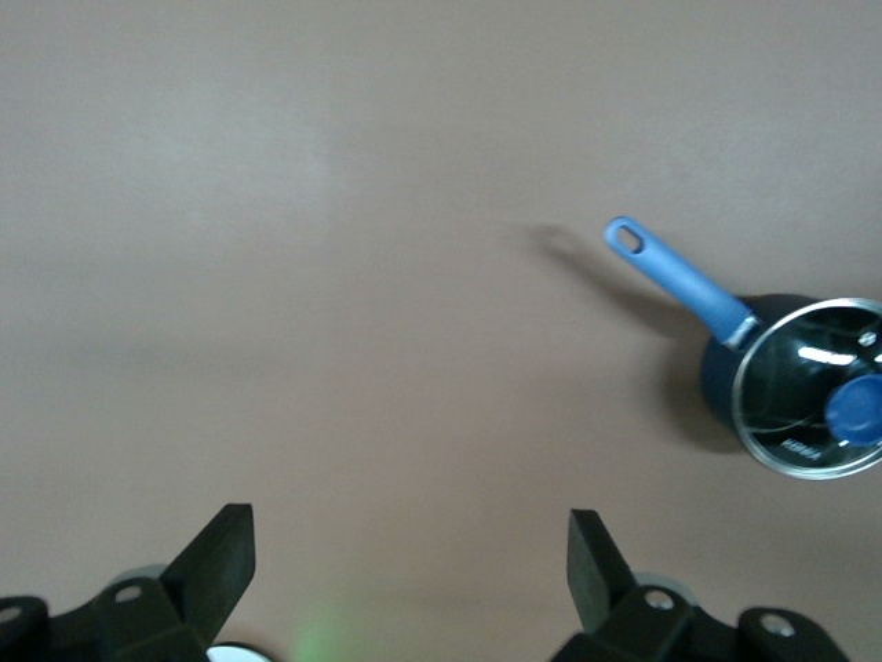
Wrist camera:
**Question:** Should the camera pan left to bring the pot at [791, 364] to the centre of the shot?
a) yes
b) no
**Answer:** b

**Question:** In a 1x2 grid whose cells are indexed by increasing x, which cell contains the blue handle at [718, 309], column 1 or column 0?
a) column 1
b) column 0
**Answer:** a

